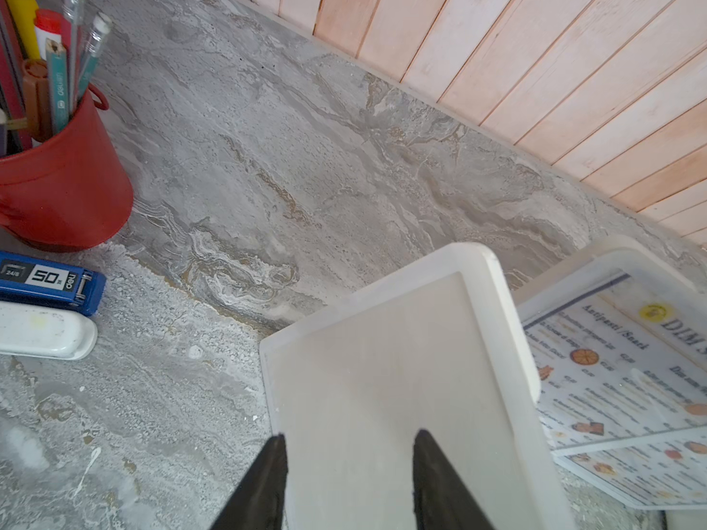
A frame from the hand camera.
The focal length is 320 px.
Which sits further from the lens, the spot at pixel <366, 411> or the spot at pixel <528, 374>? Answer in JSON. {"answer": "spot at pixel <366, 411>"}
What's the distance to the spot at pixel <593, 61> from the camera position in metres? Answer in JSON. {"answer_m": 0.396}
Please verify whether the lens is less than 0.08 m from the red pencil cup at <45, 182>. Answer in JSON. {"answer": false}
